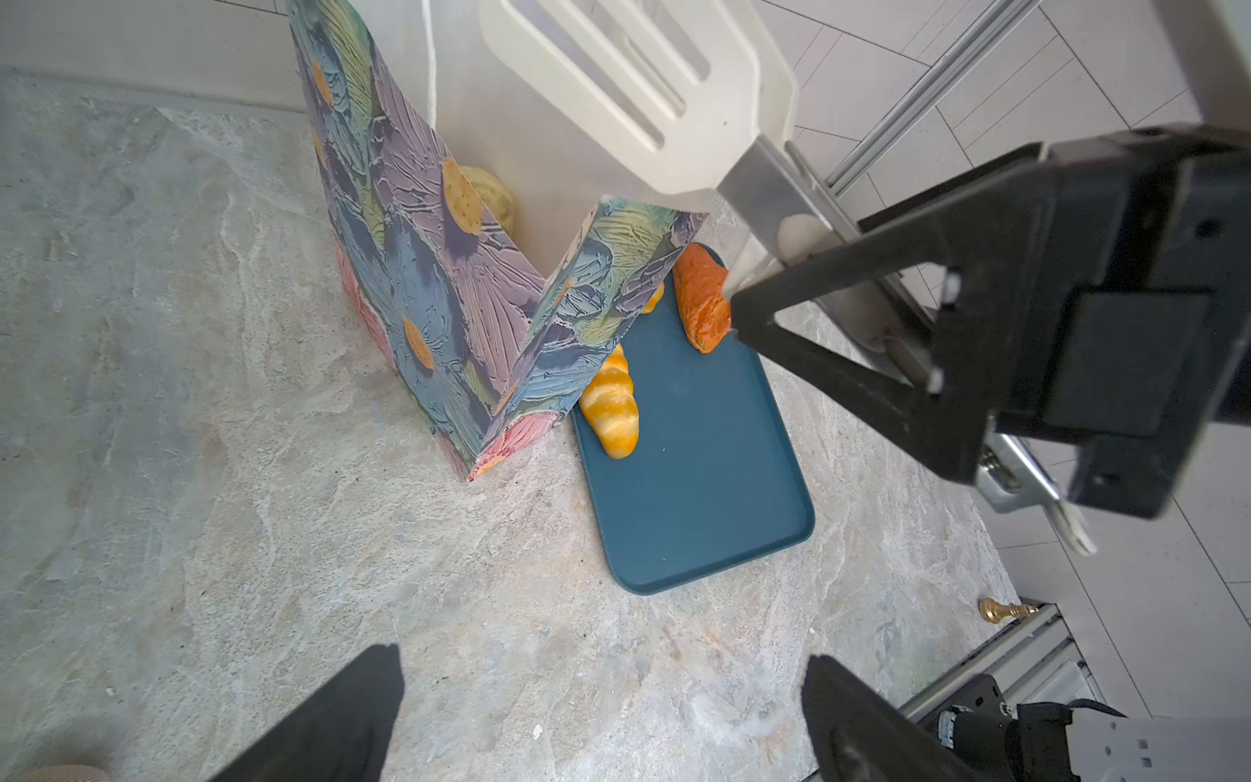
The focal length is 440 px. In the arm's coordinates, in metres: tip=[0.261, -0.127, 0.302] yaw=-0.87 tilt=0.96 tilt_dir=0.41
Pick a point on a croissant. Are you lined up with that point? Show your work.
Croissant: pixel (610, 408)
Where the gripper would land if lowered straight down: (456, 648)
Offset right in the picture ≈ 0.114 m
Offset up in the picture ≈ 0.193 m
Picture right, in the arm's axes = (cos(yaw), sin(yaw)) = (cos(-0.87), sin(-0.87)) = (0.645, -0.764)
Picture up, in the arm's axes = (-sin(yaw), cos(yaw)) = (0.764, 0.645)
Move = offset right × picture right + offset up × picture up = 0.114 × (0.645, -0.764) + 0.193 × (0.764, 0.645) = (0.221, 0.037) m
Target = tip + move = (0.261, -0.127) + (0.221, 0.037) = (0.482, -0.090) m
Distance to move = √(0.221² + 0.037²) = 0.224 m
Lined up (within 0.02 m)? 0.224 ≥ 0.02, so no
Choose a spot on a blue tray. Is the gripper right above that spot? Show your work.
Blue tray: pixel (701, 503)
Where the gripper would land if lowered straight down: (456, 648)
Offset right in the picture ≈ 0.233 m
Offset up in the picture ≈ 0.124 m
Picture right, in the arm's axes = (cos(yaw), sin(yaw)) = (cos(-0.87), sin(-0.87)) = (0.645, -0.764)
Picture up, in the arm's axes = (-sin(yaw), cos(yaw)) = (0.764, 0.645)
Move = offset right × picture right + offset up × picture up = 0.233 × (0.645, -0.764) + 0.124 × (0.764, 0.645) = (0.245, -0.098) m
Target = tip + move = (0.261, -0.127) + (0.245, -0.098) = (0.506, -0.225) m
Distance to move = √(0.245² + (-0.098)²) = 0.264 m
Lined up (within 0.02 m)? 0.264 ≥ 0.02, so no
